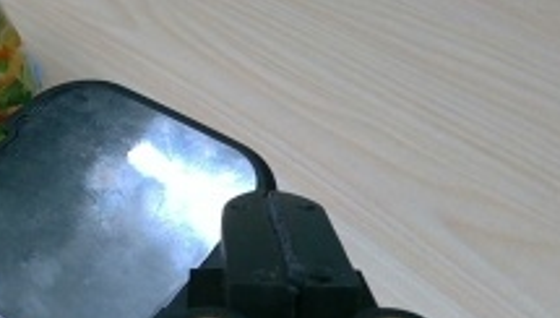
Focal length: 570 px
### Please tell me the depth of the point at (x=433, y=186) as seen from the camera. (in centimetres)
26.1cm

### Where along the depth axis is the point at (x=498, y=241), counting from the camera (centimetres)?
24.3cm

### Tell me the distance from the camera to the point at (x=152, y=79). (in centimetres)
29.7cm

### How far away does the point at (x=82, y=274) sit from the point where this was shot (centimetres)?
11.6cm

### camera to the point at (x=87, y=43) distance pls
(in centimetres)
31.4cm

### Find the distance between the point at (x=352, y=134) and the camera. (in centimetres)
28.0cm

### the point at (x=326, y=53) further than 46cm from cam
No

